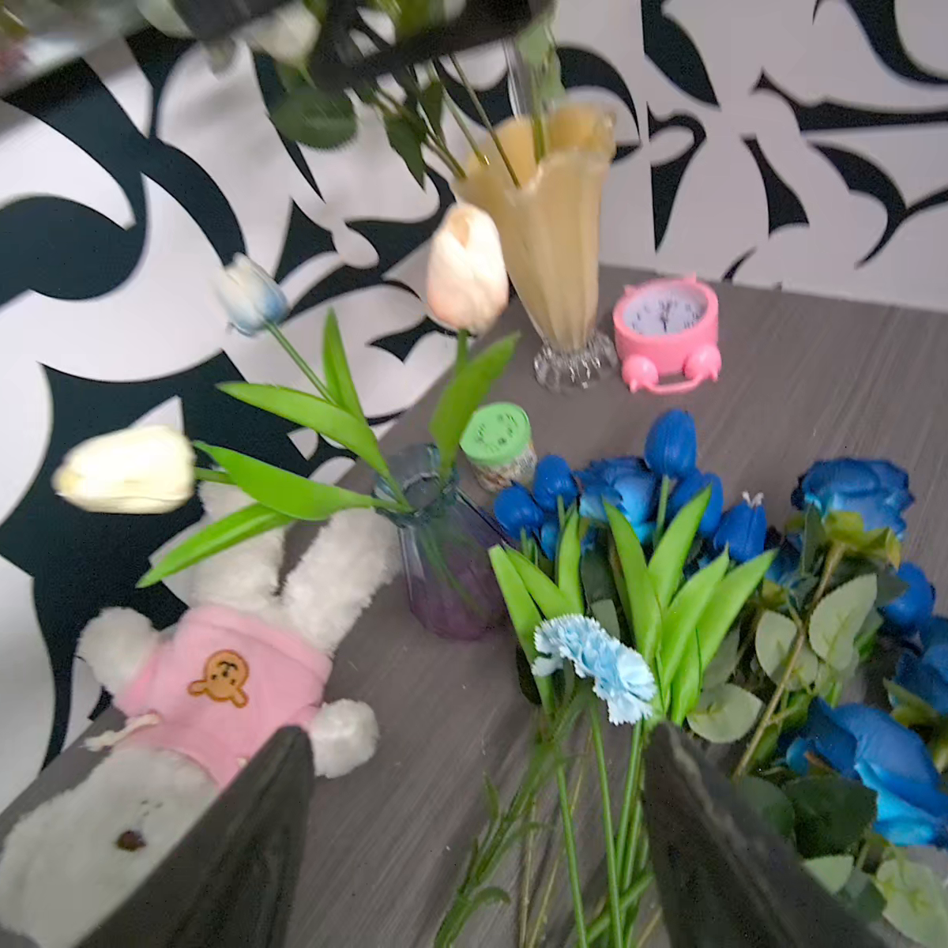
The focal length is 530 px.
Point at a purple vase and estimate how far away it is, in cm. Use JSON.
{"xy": [442, 573], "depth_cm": 35.6}
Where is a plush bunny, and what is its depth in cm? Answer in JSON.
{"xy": [205, 696], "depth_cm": 35.6}
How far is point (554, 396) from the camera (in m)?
0.575
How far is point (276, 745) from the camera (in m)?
0.083
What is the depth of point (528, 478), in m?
0.509
